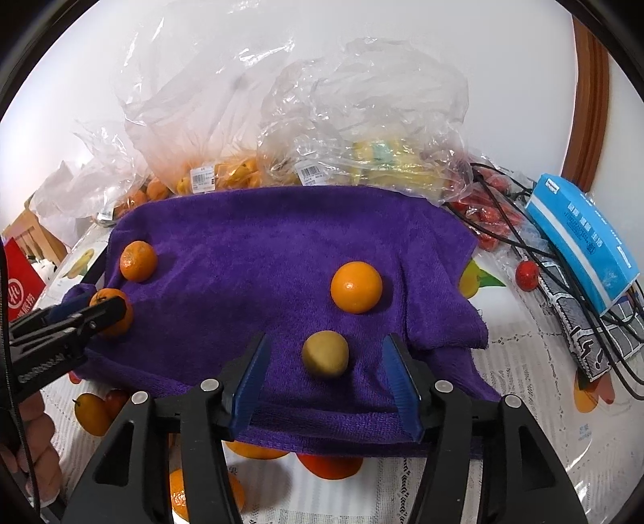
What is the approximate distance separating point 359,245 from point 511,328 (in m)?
0.15

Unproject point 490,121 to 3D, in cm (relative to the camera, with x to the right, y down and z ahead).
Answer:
(27.5, -25.7, 28.9)

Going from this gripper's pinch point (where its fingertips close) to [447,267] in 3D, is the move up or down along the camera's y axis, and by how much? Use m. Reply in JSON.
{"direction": "up", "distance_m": 0.041}

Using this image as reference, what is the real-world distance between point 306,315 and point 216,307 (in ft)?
0.23

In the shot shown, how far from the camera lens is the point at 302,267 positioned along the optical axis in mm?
202

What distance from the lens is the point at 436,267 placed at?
151 mm

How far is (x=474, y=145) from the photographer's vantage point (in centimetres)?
32.8

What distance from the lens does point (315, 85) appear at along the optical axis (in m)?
0.17

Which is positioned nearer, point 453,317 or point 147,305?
point 453,317

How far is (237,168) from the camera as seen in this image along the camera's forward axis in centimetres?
28.6

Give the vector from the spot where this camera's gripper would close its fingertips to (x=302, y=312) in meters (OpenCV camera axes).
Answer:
(-0.018, -0.010, 0.041)

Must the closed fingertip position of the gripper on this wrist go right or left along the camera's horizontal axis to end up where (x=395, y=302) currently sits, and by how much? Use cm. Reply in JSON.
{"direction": "right", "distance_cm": 4.5}

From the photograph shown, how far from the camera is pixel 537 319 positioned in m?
0.15

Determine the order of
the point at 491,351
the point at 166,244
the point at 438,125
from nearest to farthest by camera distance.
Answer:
the point at 491,351
the point at 438,125
the point at 166,244

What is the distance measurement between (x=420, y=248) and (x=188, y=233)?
23.8 cm

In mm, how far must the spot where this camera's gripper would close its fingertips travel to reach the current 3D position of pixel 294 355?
31

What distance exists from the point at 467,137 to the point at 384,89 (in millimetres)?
271

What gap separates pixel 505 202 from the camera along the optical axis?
21.6cm

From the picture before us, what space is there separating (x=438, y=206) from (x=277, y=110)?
0.19m

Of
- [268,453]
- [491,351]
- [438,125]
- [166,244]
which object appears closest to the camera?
[268,453]

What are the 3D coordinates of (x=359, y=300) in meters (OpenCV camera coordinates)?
(0.020, 0.016, 0.153)

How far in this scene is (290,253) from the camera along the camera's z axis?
0.705 ft

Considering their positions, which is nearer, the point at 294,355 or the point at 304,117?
the point at 294,355

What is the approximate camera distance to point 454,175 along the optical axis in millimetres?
180

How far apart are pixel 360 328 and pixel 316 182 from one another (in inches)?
6.70

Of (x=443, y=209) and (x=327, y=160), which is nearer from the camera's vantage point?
(x=443, y=209)

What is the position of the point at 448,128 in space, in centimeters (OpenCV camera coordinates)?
(10.0, -12.0, 16.1)
